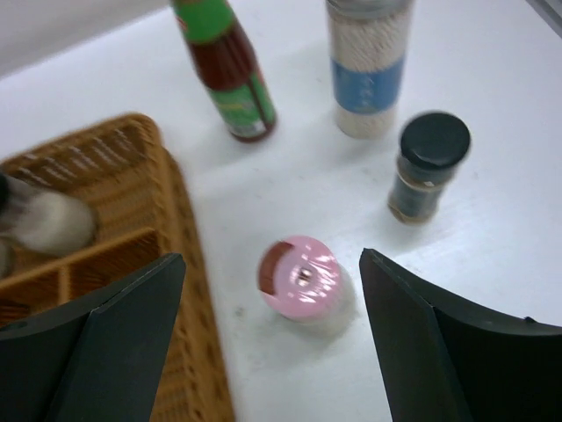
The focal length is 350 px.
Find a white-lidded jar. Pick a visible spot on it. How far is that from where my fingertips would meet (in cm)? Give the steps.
Where the fingertips would meet: pixel (270, 258), depth ≈ 14.9 cm
White-lidded jar: pixel (370, 30), depth ≈ 22.0 cm
Forward = object depth - fingertip depth = 22.0 - 14.9 = 7.1 cm
Right of the fingertips ≈ 6.1 cm
Down from the fingertips ≈ -13.7 cm
Distance = √(forward² + right² + down²) = √(7.1² + 6.1² + (-13.7)²) = 16.6 cm
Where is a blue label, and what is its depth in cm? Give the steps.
Position in the image: (362, 92)
Edges: (334, 87), (400, 86)
Span in the image = √((400 - 334)² + (87 - 86)²) = 66 px
Physical span ≈ 5.3 cm
Depth = focal length × physical span / span in the image = 350 × 5.3 / 66 = 28.1 cm
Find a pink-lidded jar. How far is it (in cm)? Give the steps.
Position in the image: (303, 283)
Edges: (291, 320), (327, 247)
Span in the image = √((327 - 291)² + (320 - 247)²) = 81 px
Physical span ≈ 4.5 cm
Depth = focal length × physical span / span in the image = 350 × 4.5 / 81 = 19.4 cm
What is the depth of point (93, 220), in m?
0.344
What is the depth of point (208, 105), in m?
0.391
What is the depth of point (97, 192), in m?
0.366
